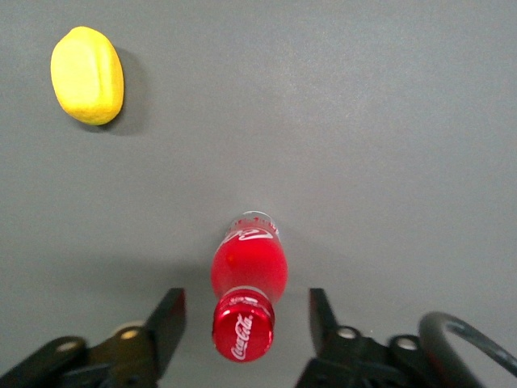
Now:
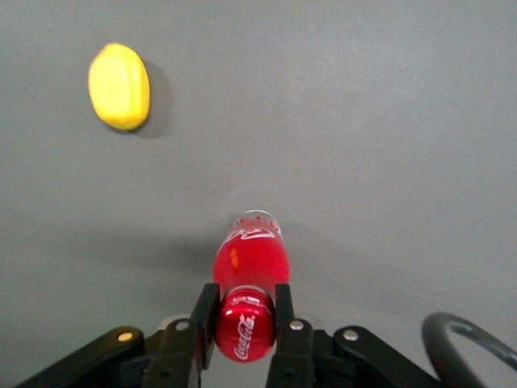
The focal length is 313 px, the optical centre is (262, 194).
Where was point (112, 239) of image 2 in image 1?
[85, 254]
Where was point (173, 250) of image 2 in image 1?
[156, 264]
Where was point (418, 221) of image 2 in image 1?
[434, 217]
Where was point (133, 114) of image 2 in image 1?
[104, 105]
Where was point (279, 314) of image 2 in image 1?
on the gripper
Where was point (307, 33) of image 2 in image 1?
[298, 12]
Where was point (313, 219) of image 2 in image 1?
[316, 220]
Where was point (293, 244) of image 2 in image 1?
[294, 250]
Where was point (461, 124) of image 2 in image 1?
[474, 106]
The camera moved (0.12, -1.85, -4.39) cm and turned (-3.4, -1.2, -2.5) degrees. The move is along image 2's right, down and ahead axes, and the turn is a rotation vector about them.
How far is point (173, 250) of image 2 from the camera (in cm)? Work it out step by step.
Same point in image 1: (156, 264)
Lens distortion: small
With the camera's turn undone = (156, 264) rotated by (3.4, 1.2, 2.5) degrees = (162, 240)
Disparity in x = 162 - 173 = -11 px
Pixels from centre = 162 - 262 = -100 px
Depth = (focal length · move right - pixels from centre · move ahead) / disparity = (313 · 0.12 - (-100) · (-4.39)) / (-11) = (37.56 - 439) / (-11) = -401.44 / (-11) = 36.5 cm
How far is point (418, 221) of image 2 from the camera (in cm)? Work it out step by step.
Same point in image 1: (434, 217)
Lens distortion: small
With the camera's turn undone = (434, 217) rotated by (3.4, 1.2, 2.5) degrees = (441, 206)
Disparity in x = 441 - 418 = 23 px
Pixels from centre = 441 - 262 = 179 px
Depth = (focal length · move right - pixels from centre · move ahead) / disparity = (313 · 0.12 - 179 · (-4.39)) / 23 = (37.56 - (-785.81)) / 23 = 823.37 / 23 = 35.8 cm
